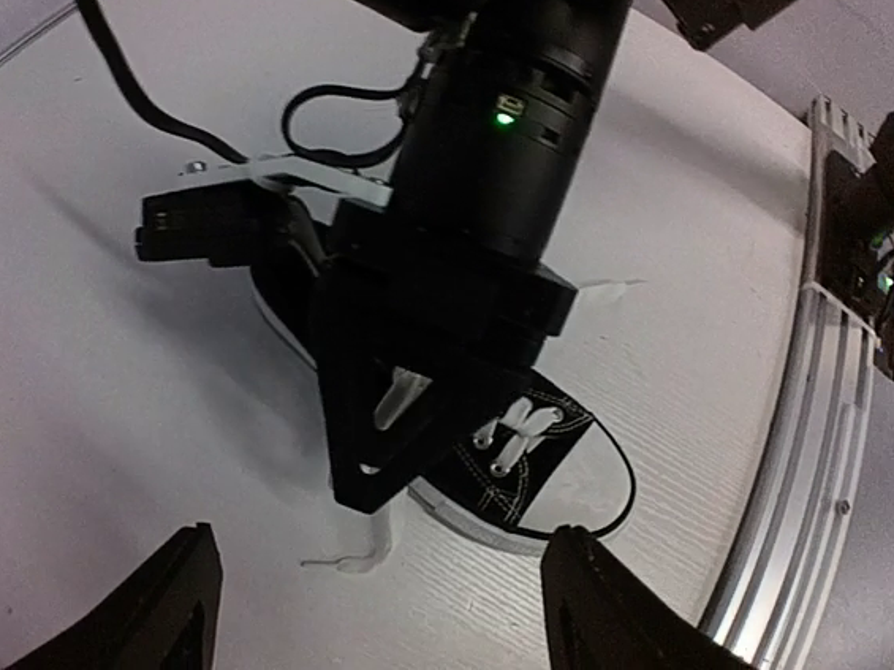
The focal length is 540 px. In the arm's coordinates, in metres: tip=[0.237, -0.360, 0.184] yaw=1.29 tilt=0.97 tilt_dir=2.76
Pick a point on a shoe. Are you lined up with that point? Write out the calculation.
Shoe: at (545, 468)
Going straight down, the gripper lands at: (343, 557)
Error right in the picture ≈ 0.095 m
Error up in the picture ≈ 0.040 m
Picture right, in the arm's axes = (cos(yaw), sin(yaw)) = (cos(1.29), sin(1.29)) = (0.277, 0.961)
Picture up, in the arm's axes = (-sin(yaw), cos(yaw)) = (-0.961, 0.277)
Move = error right × picture right + error up × picture up = 0.095 × (0.277, 0.961) + 0.040 × (-0.961, 0.277) = (-0.012, 0.102) m
Goal = tip + move = (0.237, -0.360) + (-0.012, 0.102) = (0.225, -0.258) m
Length of the move = √((-0.012)² + 0.102²) = 0.103 m
Lined up (within 0.02 m)? 0.103 ≥ 0.02, so no
